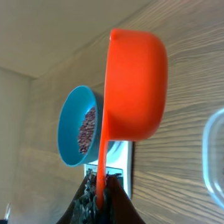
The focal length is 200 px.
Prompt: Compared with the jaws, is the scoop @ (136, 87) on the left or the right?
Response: right

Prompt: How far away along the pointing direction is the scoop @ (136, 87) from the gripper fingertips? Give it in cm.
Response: about 1.7cm

